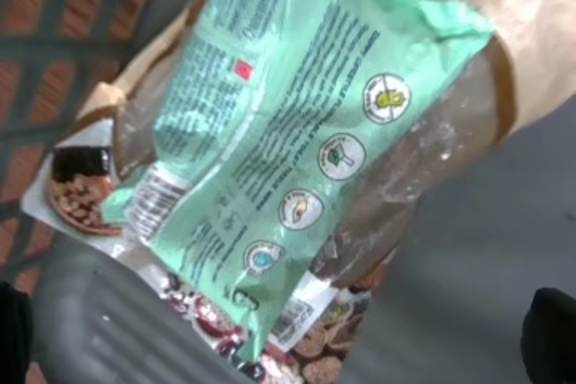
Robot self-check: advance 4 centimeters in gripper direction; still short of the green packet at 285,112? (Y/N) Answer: Y
